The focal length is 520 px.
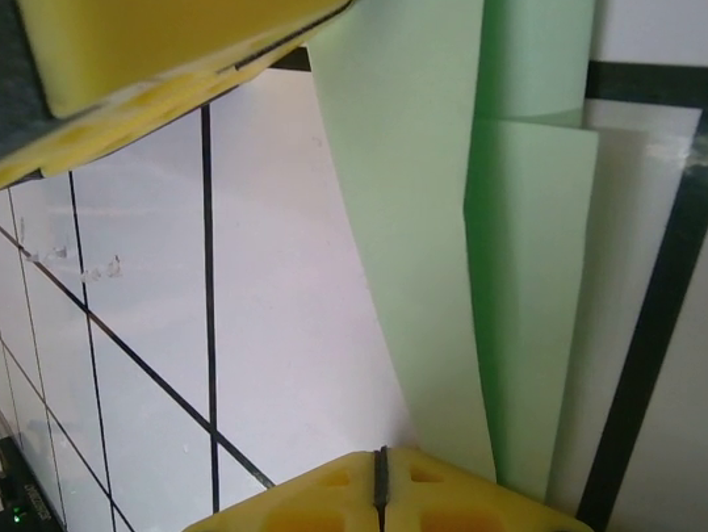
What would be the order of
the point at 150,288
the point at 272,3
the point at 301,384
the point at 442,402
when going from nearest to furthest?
the point at 272,3 → the point at 442,402 → the point at 301,384 → the point at 150,288

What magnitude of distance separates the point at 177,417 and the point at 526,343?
0.433 ft

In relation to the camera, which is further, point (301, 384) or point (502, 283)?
point (301, 384)

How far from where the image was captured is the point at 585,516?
0.224 ft

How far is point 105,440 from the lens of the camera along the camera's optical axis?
0.236m

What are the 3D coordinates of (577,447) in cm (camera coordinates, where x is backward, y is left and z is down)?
(-6.8, -3.0, 2.4)

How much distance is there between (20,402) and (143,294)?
0.292 meters

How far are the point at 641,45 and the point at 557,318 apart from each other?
32 millimetres

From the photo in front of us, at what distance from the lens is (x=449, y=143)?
7.0 cm

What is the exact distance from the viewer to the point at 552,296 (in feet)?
0.212

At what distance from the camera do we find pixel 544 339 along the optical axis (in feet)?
0.219

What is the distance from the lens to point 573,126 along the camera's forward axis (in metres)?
0.060

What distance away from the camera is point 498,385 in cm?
7.3

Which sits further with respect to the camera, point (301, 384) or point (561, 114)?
point (301, 384)

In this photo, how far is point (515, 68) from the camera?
0.063 meters

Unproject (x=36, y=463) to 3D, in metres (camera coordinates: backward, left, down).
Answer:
(-0.389, 0.239, 0.148)

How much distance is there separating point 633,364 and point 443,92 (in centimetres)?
4.2

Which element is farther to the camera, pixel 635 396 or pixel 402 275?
pixel 402 275

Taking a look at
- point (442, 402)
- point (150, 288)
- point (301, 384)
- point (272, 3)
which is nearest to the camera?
point (272, 3)

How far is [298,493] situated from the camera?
0.073 metres

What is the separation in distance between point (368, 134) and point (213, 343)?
0.082 meters

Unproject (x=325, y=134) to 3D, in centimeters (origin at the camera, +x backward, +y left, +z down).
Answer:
(-9.3, 0.5, -2.3)

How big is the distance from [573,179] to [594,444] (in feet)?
0.113
